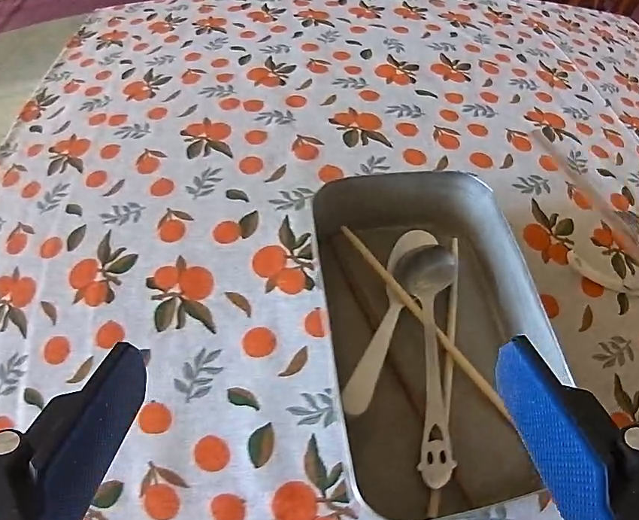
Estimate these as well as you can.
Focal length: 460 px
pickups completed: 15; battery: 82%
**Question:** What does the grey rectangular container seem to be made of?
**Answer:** Metal

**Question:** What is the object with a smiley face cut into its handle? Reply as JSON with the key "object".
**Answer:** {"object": "spoon"}

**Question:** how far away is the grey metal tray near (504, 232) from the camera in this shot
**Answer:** Close to 277 mm.

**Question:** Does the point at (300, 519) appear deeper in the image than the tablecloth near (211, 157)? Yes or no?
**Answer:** No

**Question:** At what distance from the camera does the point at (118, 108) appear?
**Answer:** Approximately 434 mm.

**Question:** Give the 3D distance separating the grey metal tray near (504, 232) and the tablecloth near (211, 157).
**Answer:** Looks like 248 mm.

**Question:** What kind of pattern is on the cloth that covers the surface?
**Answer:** Oranges and leaves

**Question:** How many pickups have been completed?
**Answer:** 15 pickups

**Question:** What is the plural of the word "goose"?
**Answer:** Geese

